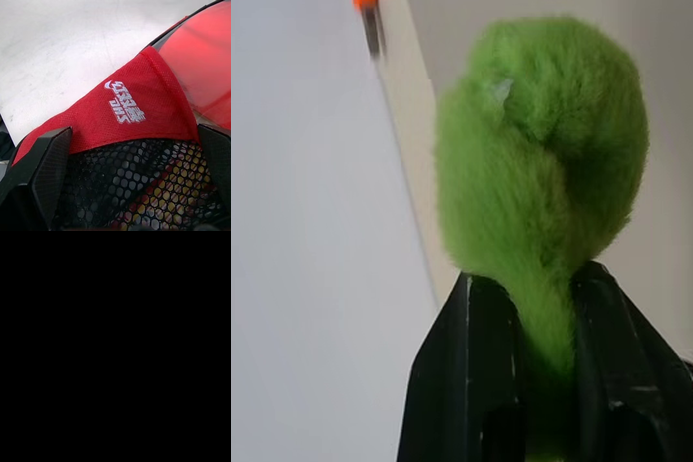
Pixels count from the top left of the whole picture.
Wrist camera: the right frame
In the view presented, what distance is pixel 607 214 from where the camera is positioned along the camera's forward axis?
0.263 feet

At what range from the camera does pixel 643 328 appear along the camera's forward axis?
70 millimetres

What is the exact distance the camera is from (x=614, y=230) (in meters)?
0.08

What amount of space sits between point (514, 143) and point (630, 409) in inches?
1.51

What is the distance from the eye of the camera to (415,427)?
6.2 centimetres

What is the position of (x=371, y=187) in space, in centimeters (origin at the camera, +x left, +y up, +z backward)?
(10.3, 5.0, -59.6)

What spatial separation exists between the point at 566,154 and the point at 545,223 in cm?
1.2

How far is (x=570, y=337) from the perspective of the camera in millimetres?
70

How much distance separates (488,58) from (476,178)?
0.02 metres

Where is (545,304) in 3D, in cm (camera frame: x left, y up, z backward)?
(-1.2, -1.0, -7.1)

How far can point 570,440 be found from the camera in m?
0.07

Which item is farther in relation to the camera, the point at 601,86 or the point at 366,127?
the point at 366,127

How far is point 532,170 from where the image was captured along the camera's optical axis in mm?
72

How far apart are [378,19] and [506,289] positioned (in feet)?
1.76

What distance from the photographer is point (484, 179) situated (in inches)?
2.90

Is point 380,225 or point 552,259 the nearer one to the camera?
point 552,259
